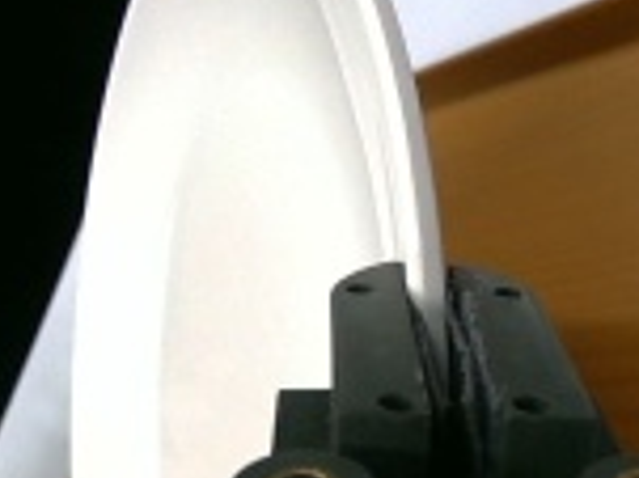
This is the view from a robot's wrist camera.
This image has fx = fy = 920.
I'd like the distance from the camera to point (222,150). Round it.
Around 0.22 m.

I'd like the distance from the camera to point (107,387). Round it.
Around 0.26 m.

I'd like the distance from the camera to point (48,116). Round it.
Around 1.28 m.

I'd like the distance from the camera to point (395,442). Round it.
Around 0.08 m.

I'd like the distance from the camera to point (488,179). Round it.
Around 0.26 m.

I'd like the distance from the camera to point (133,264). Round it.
Around 0.25 m.

